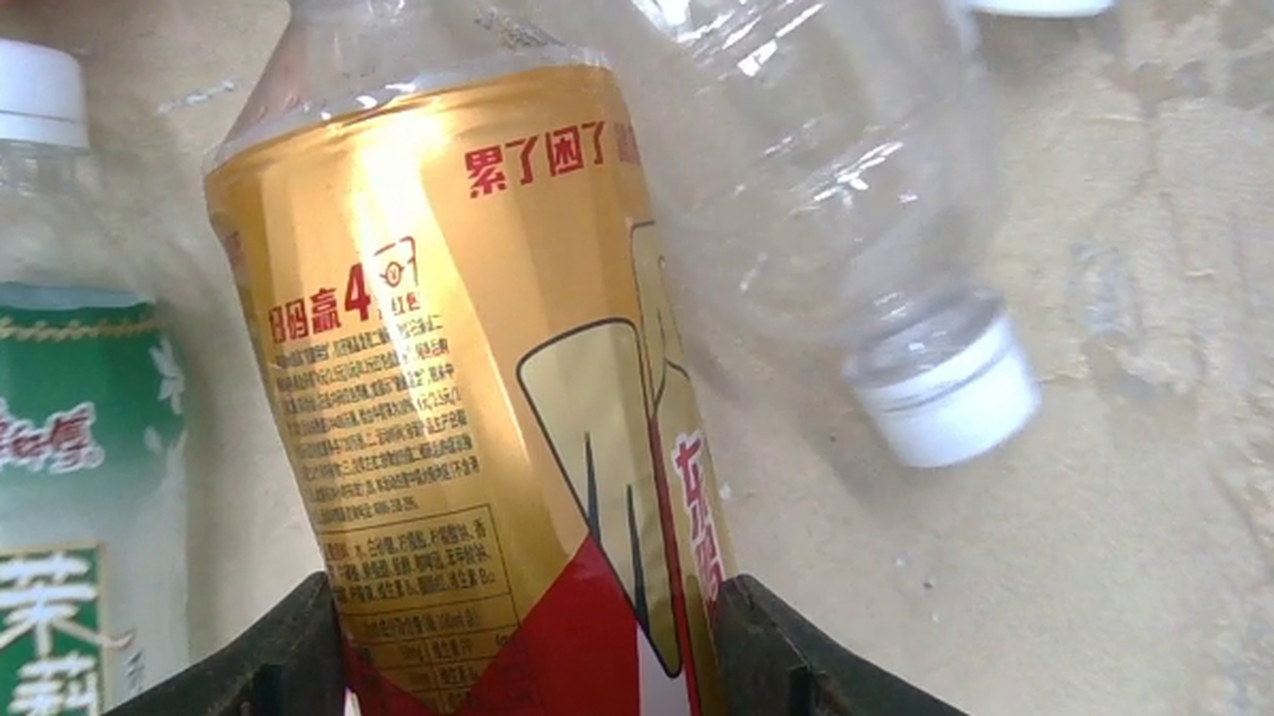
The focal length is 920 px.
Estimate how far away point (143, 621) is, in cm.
18.1
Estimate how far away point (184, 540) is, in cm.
19.3
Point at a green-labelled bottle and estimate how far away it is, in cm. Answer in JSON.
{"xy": [11, 525], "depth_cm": 15.9}
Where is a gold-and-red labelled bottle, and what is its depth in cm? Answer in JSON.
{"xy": [480, 397], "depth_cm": 11.7}
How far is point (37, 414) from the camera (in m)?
0.157
